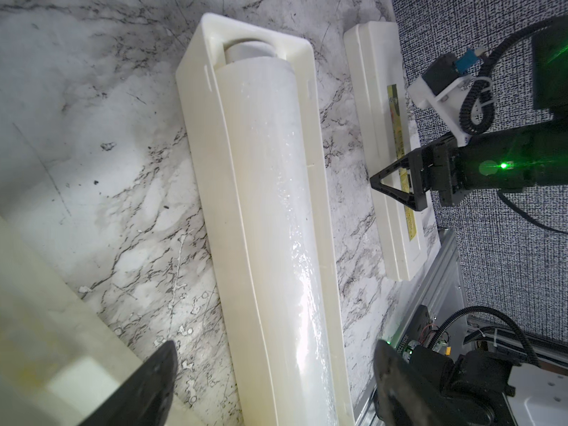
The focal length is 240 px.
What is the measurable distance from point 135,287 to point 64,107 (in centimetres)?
11.5

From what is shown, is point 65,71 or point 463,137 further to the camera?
point 463,137

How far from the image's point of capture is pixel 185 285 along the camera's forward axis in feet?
0.612

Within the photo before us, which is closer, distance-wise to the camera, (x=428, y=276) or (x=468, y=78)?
(x=468, y=78)

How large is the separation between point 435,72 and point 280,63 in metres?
0.202

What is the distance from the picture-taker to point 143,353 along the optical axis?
6.58 inches

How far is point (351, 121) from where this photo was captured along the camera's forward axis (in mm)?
326

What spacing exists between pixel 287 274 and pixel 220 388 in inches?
5.25

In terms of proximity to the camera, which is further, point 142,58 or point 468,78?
point 468,78

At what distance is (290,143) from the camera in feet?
0.520

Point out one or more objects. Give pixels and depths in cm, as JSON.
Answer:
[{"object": "open dispenser", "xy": [215, 185], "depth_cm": 16.2}]

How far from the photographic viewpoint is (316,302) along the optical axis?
182 millimetres

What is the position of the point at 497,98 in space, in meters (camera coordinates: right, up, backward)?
(0.356, 0.180, -0.426)

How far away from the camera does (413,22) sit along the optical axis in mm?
439

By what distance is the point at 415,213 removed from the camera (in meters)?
0.420

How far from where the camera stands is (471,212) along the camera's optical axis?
542 mm

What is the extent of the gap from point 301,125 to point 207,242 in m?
0.117

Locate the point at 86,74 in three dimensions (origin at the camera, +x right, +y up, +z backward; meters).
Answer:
(-0.123, 0.081, -0.142)
